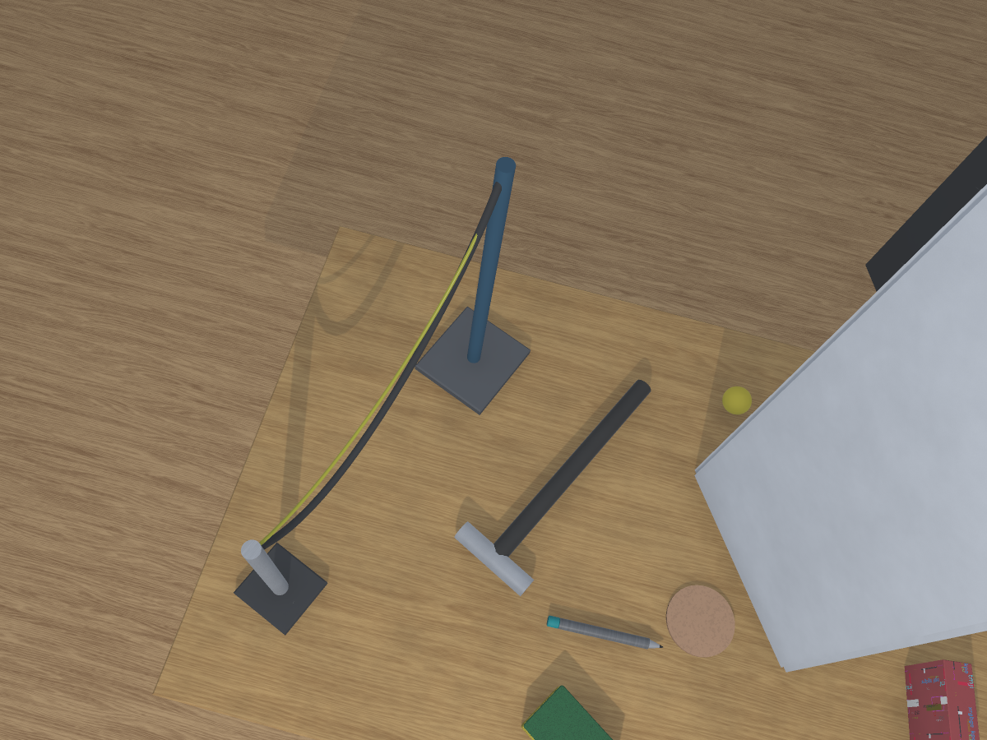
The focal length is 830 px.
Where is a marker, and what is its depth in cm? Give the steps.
Position in the image: (601, 632)
Edges: (547, 620), (662, 647)
Size in pixels = √((662 − 547)² + (647 − 620)²) = 118 px
Real size ≈ 14.6 cm
Depth = focal length × real size ÷ size in pixels = 830 × 14.6 ÷ 118 = 102.7 cm
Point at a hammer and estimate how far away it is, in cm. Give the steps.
Position in the image: (547, 497)
Edges: (487, 565), (648, 385)
Size in pixels = √((648 − 487)² + (565 − 385)²) = 241 px
Real size ≈ 33.5 cm
Depth = focal length × real size ÷ size in pixels = 830 × 33.5 ÷ 241 = 115.4 cm
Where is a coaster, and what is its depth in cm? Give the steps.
Position in the image: (700, 621)
Edges: (700, 585), (700, 656)
Size in pixels = 656 − 585 = 71 px
Real size ≈ 8.6 cm
Depth = focal length × real size ÷ size in pixels = 830 × 8.6 ÷ 71 = 100.5 cm
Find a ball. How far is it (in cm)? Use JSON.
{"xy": [737, 400], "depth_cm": 114.0}
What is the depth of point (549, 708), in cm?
96.1
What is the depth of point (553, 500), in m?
1.07
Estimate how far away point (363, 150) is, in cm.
236.2
